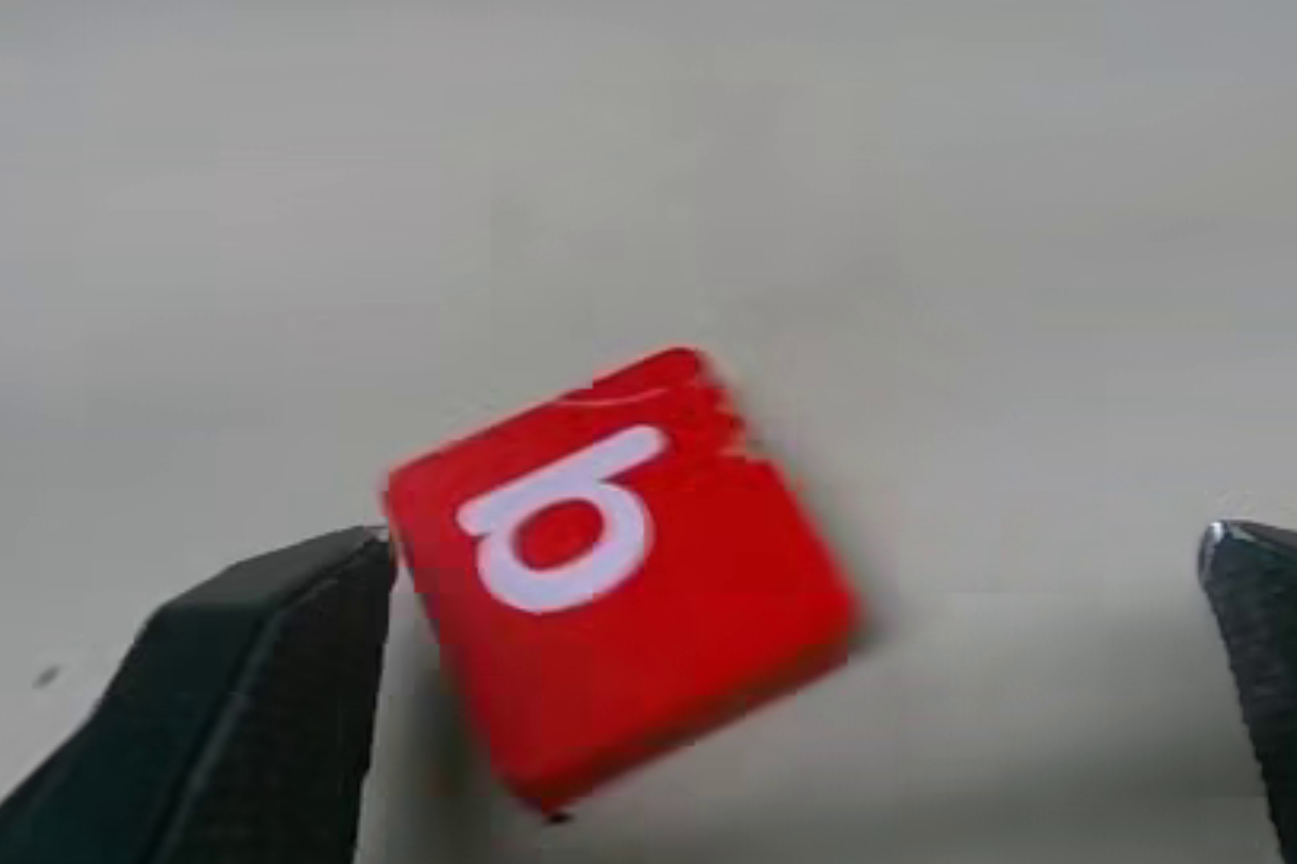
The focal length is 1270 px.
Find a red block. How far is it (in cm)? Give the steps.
Pixel: (626, 581)
Edge pixels: (446, 654), (785, 484)
Apparent size = √((785 - 446)² + (654 - 484)²) = 379 px
Physical size ≈ 3.2 cm
Depth = focal length · physical size / apparent size = 1270 · 3.2 / 379 = 10.7 cm
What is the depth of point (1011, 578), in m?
0.110
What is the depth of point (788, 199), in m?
0.135
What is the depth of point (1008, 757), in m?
0.102
